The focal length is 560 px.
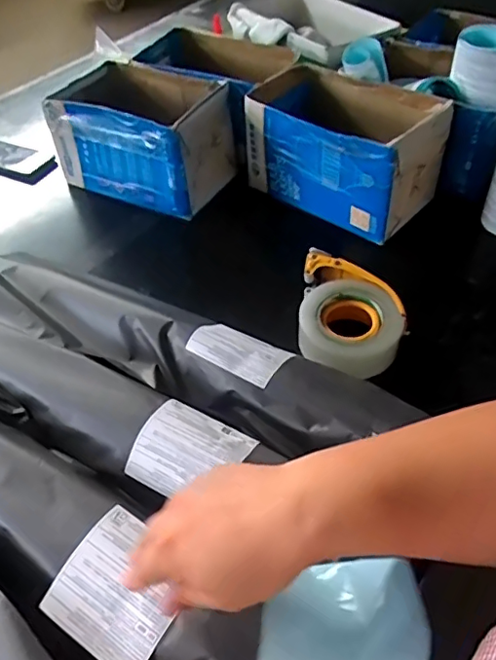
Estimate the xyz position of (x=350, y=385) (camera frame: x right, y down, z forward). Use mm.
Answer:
(104, 56, 565)

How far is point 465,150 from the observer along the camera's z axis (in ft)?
2.788

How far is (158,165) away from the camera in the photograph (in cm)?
87.7

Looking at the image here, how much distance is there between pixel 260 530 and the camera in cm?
31.1

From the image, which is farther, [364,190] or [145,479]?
[364,190]

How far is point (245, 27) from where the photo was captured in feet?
3.773

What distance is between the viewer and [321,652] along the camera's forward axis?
32.7 cm

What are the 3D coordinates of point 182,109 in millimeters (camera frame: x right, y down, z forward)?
(-116, -391, 991)

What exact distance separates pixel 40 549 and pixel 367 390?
1.094 feet

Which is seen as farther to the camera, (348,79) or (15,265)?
(348,79)

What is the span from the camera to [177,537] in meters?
0.325

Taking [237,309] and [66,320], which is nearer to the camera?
[66,320]

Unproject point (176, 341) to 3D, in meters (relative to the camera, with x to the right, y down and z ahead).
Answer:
(-0.077, 0.012, 0.606)

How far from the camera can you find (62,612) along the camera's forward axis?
43.4 centimetres

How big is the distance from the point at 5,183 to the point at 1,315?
541 mm

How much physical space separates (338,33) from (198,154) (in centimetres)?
55.6

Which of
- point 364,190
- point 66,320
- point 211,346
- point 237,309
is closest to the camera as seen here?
point 211,346

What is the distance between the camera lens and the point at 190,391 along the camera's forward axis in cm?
60.0

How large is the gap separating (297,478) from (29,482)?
0.293 m

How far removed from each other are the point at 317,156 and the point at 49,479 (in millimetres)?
590

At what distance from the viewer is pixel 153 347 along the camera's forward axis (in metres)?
0.616

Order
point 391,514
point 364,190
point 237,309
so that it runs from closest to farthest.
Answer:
point 391,514 → point 364,190 → point 237,309

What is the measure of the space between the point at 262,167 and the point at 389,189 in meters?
0.238
